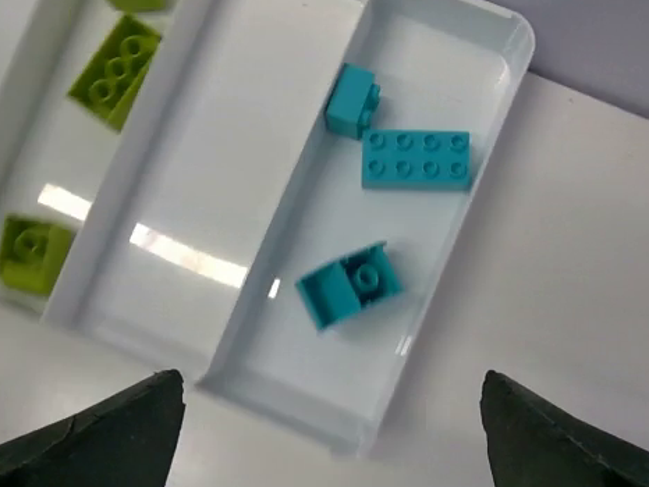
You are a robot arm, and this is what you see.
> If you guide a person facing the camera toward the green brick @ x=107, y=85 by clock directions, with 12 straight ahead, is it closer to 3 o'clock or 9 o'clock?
3 o'clock.
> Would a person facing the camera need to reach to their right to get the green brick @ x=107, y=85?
Yes.
